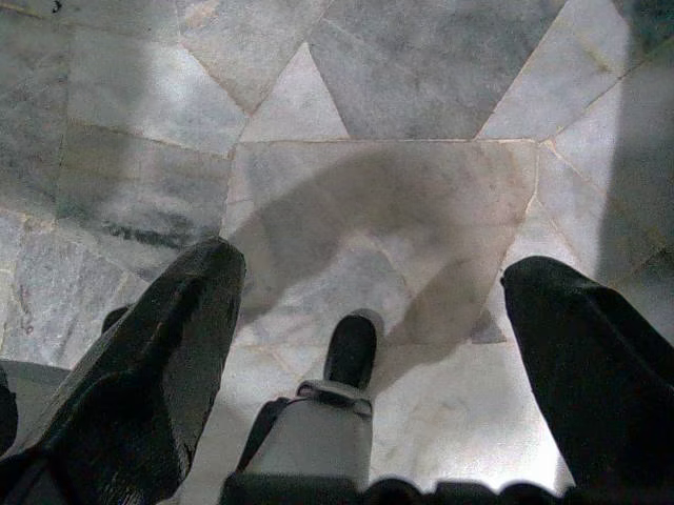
[request] How far back from the lens is the spot at (424,173) (inches)? Roughly is fine. Tell me briefly.
[reply] The spot at (424,173) has a depth from the camera of 26 in.
[request] Depth estimate for the spot at (402,218), please. Answer in inches. Roughly is fine. Tell me briefly.
[reply] From where the picture was taken, the spot at (402,218) is about 26 in away.
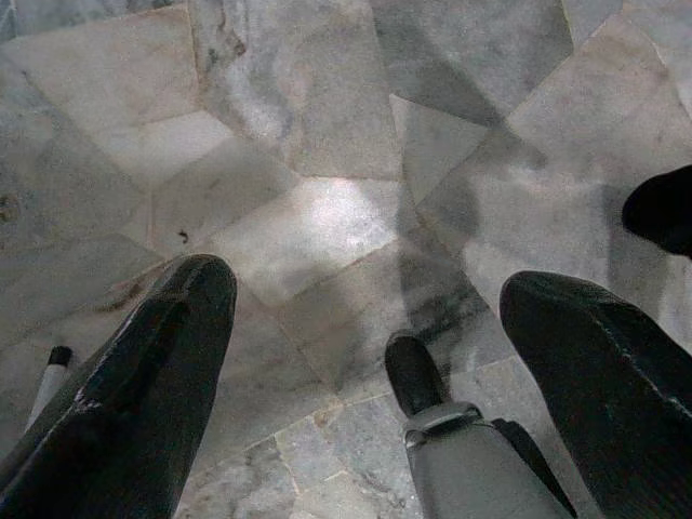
[request] How far back from the lens is the spot at (224,238) (inches)? Roughly is fine. Tell me briefly.
[reply] The spot at (224,238) has a depth from the camera of 26 in.
[request] Depth estimate for the spot at (343,383), please. Answer in inches. Roughly is fine. Tell me briefly.
[reply] From where the picture was taken, the spot at (343,383) is about 25 in away.
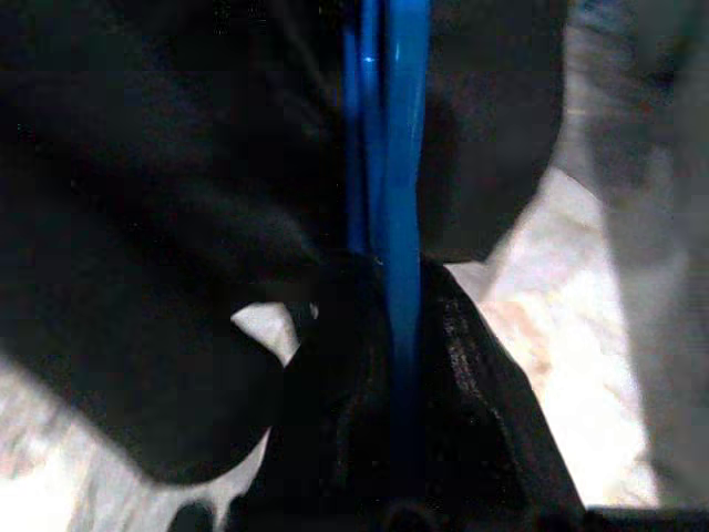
[request] How far back from the lens is the spot at (356,123) (inches)? Roughly is fine. Tell me briefly.
[reply] The spot at (356,123) has a depth from the camera of 4 in.
[request] Depth estimate for the spot at (628,439), please. Answer in inches. Roughly is fine. Tell me briefly.
[reply] From where the picture was taken, the spot at (628,439) is about 25 in away.
